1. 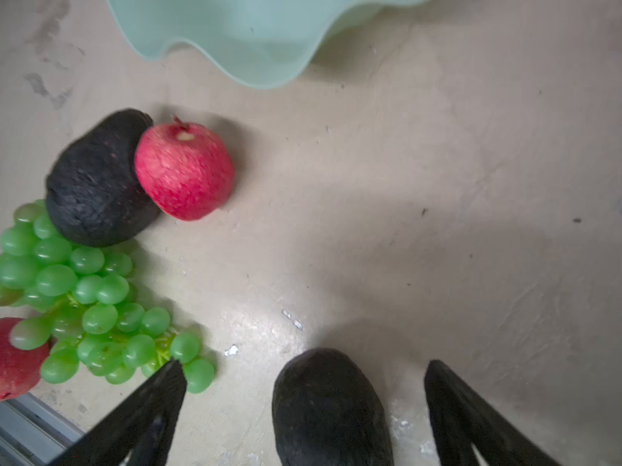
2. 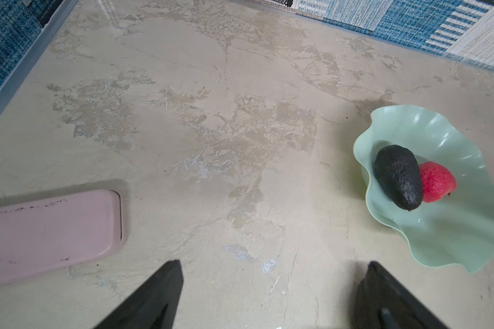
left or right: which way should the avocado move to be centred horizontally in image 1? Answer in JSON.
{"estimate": "right"}
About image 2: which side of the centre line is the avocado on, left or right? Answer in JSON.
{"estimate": "right"}
